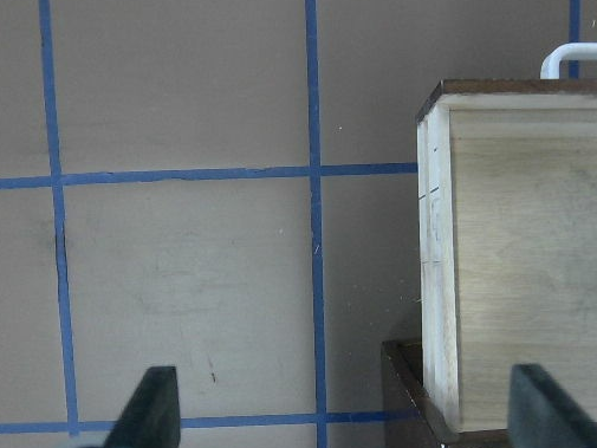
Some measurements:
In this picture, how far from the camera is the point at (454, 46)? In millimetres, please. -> Roughly 507 mm from the viewpoint.
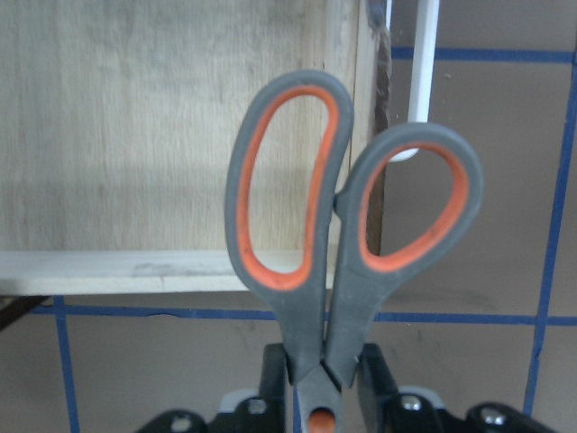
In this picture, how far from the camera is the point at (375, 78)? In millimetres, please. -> Roughly 210 mm from the viewpoint.
